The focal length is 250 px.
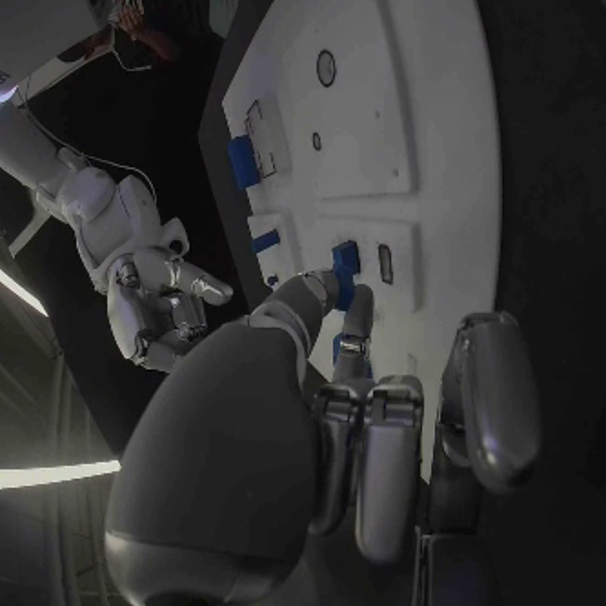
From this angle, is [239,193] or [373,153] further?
[239,193]

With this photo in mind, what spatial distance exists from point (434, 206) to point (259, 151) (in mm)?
208

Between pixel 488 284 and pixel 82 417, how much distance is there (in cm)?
282.6

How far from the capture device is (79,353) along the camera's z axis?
33.99 inches

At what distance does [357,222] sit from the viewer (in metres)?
0.183

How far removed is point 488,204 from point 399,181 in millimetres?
52

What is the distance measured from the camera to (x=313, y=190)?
21.8cm

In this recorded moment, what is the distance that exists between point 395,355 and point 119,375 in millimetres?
1224

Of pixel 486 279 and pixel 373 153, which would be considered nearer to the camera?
pixel 486 279

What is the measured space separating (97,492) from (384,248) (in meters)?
2.814

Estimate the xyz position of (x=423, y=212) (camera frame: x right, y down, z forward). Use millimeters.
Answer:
(72, -46, 138)

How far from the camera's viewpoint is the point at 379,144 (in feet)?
0.457

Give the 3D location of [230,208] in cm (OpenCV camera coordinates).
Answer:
(-16.4, -17.8, 54.6)

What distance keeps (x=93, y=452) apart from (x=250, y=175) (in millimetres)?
2520

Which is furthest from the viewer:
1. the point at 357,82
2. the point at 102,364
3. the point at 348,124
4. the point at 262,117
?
the point at 102,364

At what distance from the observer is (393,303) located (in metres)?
0.178

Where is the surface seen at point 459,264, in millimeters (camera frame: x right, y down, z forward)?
(89, -20, 127)

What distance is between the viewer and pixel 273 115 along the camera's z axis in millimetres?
230

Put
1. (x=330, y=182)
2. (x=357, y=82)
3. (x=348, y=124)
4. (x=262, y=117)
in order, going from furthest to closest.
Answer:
(x=262, y=117)
(x=330, y=182)
(x=348, y=124)
(x=357, y=82)

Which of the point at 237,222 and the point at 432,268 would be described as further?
the point at 237,222

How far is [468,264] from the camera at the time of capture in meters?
0.121

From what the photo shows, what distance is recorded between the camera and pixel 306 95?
0.178m

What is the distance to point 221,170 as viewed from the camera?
1.675 ft
